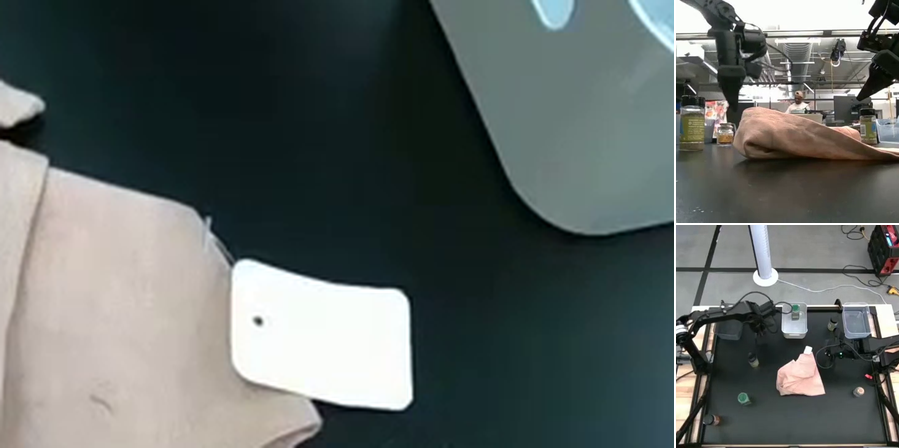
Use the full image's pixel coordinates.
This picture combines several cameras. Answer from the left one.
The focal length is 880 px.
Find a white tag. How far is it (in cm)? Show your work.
Location: (319, 338)
Endpoints: (231, 320), (410, 355)
Apparent size = sqrt((410 - 231)^2 + (355 - 320)^2) = 182 px
True size ≈ 4.8 cm
Distance from the camera = focal length * true size / apparent size = 880 * 4.8 / 182 = 23.2 cm
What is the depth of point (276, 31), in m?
0.27
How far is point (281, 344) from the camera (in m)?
0.22
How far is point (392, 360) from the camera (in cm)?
23.0
